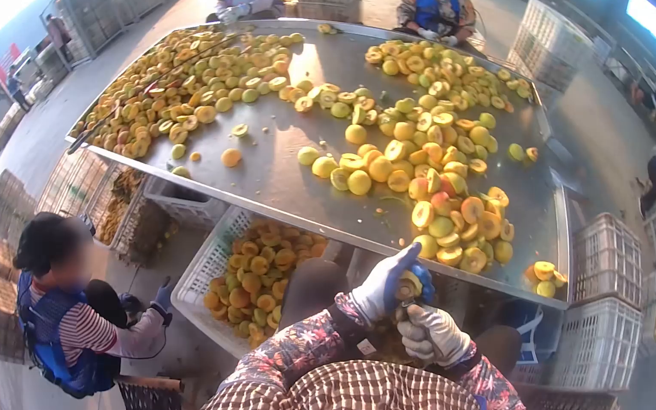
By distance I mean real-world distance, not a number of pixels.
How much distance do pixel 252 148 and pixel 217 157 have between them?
0.365ft

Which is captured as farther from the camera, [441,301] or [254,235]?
[254,235]

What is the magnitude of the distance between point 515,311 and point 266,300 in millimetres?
844

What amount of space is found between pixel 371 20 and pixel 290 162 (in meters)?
2.18

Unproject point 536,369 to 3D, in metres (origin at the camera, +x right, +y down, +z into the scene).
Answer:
(0.776, 0.581, 0.580)

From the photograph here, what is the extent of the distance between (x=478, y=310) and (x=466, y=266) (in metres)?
0.53

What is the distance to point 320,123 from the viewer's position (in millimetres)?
806

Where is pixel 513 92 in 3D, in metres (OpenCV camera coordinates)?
(0.907, -0.562, 0.961)

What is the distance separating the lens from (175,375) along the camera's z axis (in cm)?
75.9

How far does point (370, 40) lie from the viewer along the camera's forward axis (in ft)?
3.56

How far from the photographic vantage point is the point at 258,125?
811 millimetres

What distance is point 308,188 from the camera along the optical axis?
2.236 feet

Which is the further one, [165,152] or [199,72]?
[199,72]

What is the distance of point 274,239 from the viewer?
872 mm

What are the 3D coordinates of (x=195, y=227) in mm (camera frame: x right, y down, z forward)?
(-579, 91, 1039)

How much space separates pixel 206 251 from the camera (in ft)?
2.50

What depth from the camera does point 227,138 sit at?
0.78 meters

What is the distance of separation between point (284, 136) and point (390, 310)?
22.81 inches

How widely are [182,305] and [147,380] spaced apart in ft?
0.93

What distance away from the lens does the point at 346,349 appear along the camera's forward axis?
374mm
